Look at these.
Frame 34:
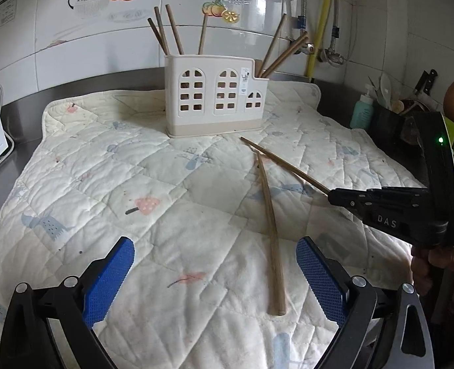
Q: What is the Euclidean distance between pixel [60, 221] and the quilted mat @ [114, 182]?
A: Roughly 0.085 m.
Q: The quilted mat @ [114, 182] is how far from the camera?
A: Somewhere near 0.222 m.
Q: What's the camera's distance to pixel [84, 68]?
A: 0.329 m, roughly.
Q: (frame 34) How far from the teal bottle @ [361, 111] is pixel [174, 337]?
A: roughly 0.684 m
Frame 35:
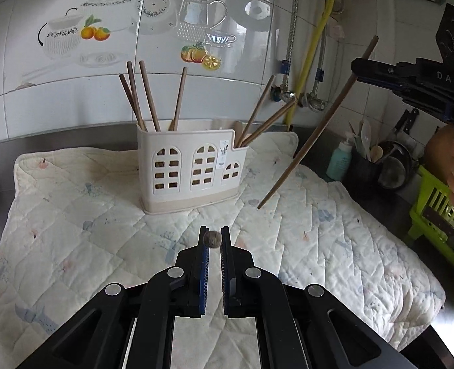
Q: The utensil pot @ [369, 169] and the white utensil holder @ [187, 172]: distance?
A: Straight line: 0.514 m.
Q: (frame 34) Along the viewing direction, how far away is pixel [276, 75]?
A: Close to 0.499 m.
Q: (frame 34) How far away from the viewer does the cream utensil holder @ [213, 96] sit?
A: 0.320 m or so.
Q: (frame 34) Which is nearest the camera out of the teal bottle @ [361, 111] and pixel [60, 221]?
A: Pixel [60, 221] is closer.
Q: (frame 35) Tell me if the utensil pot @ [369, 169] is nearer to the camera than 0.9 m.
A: Yes
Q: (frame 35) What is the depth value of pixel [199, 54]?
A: Looks like 0.389 m.
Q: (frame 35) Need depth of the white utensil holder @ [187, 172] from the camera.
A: Estimated at 0.317 m.
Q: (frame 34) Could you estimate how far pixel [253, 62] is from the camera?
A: Maybe 0.309 m.
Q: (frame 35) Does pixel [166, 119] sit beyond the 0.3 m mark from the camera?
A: Yes
